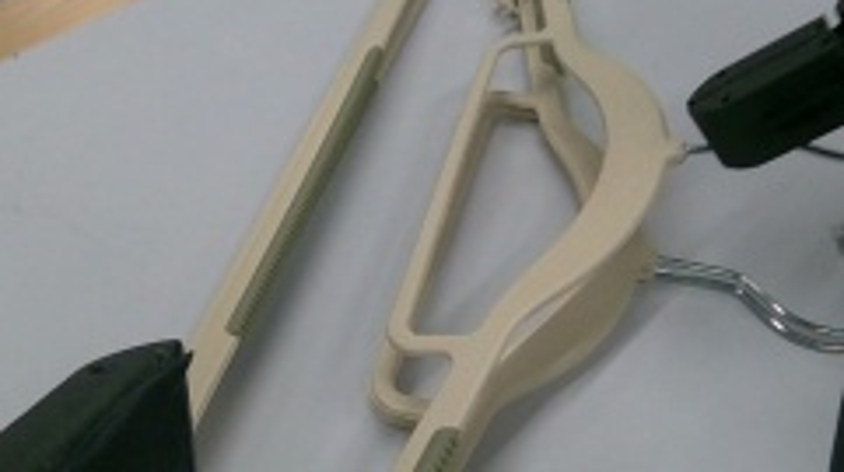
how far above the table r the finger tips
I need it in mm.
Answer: Around 96 mm
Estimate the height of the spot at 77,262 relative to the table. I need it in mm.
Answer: Around 0 mm
